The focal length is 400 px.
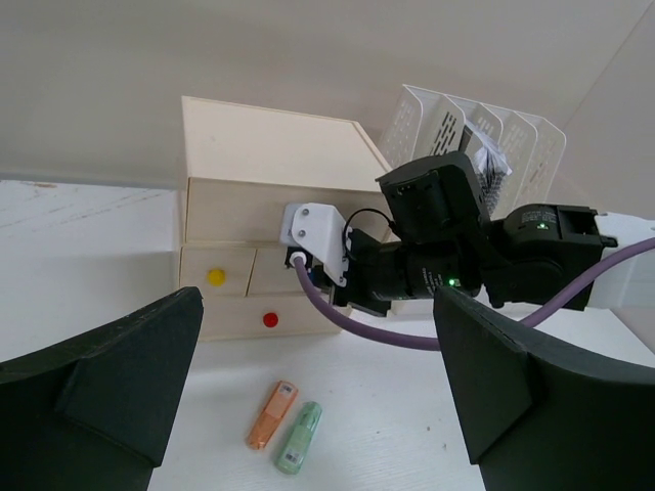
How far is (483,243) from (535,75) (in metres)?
0.688

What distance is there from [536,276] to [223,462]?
343 millimetres

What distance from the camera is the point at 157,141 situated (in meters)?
0.670

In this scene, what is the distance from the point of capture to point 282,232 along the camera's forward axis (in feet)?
1.125

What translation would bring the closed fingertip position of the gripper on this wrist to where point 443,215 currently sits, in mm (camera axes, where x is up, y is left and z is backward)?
(44, -93, -160)

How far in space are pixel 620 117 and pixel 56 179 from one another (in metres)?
1.083

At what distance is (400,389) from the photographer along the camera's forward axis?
1.749 feet

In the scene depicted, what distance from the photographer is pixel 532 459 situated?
0.251 feet

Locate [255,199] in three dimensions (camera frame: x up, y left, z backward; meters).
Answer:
(0.048, 0.071, -0.377)

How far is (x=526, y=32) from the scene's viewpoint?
73.7 cm

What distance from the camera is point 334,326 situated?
1.852ft

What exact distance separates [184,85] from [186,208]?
356 millimetres

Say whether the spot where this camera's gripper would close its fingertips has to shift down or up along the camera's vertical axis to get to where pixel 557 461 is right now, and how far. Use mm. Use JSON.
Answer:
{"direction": "down", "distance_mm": 21}

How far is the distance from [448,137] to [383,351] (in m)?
0.367

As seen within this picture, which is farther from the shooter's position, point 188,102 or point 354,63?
point 354,63

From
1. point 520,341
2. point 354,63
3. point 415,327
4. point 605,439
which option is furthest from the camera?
point 354,63

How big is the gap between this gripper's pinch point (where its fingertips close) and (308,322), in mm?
399

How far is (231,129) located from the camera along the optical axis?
42.9cm

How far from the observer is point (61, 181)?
2.152ft

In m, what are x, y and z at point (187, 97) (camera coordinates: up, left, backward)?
(0.176, 0.163, -0.455)

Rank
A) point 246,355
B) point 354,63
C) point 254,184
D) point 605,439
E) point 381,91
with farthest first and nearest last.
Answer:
point 381,91, point 354,63, point 246,355, point 254,184, point 605,439

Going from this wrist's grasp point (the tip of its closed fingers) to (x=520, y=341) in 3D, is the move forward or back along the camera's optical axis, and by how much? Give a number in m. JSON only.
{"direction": "back", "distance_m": 0.060}

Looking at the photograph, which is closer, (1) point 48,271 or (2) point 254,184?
(2) point 254,184

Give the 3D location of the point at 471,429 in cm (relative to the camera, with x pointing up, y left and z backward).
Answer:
(-4.9, -3.9, -10.9)

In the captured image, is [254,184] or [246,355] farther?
[246,355]

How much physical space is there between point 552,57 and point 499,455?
917mm

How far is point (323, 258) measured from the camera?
34.4cm
